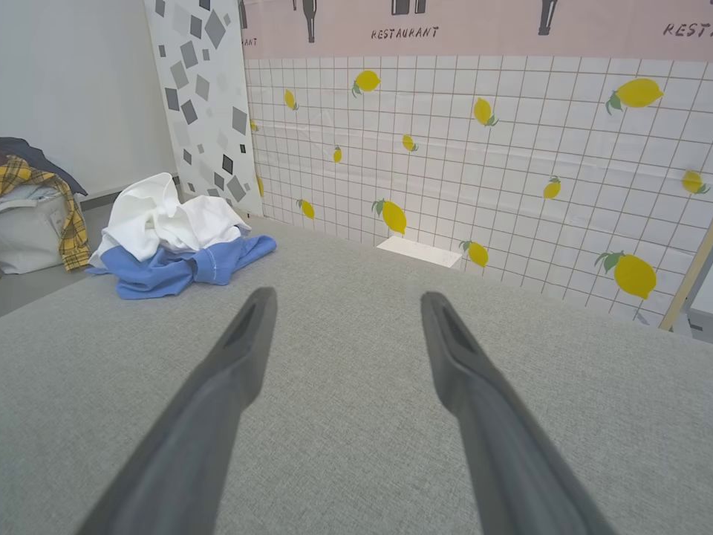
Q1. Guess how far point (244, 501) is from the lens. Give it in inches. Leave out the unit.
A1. 9.0

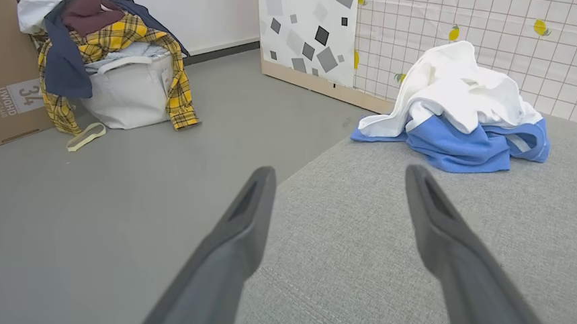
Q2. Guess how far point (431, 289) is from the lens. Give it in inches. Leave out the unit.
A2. 9.9

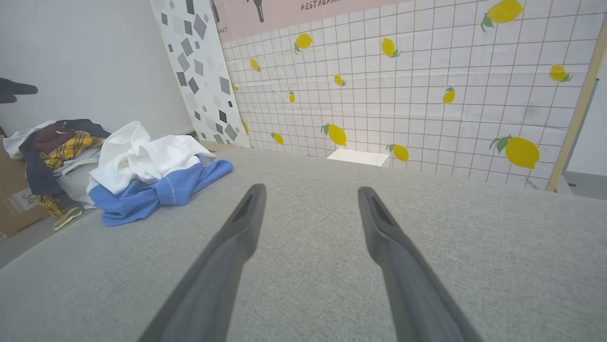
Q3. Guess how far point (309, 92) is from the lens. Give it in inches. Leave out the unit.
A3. 37.0

